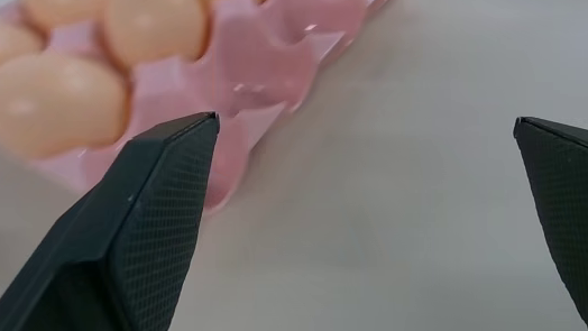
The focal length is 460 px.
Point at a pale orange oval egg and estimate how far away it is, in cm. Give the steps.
Position in the image: (154, 18)
Edges: (104, 19), (202, 8)
Size in the image = √((202 - 104)² + (19 - 8)²) = 99 px
True size ≈ 3.4 cm
Distance from the camera = focal length × true size / size in the image = 460 × 3.4 / 99 = 15.8 cm
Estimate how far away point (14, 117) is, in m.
0.131
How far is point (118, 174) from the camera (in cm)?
6.8
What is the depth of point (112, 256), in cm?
5.7
